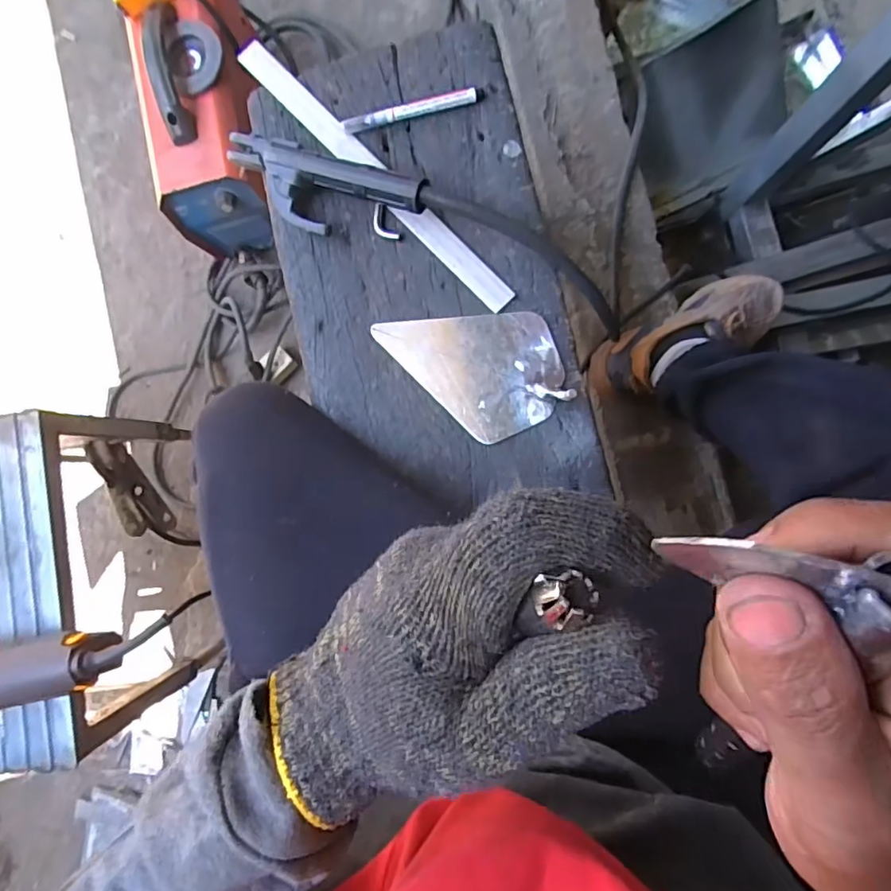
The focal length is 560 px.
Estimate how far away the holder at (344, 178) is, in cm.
50.9
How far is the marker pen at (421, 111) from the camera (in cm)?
52.0
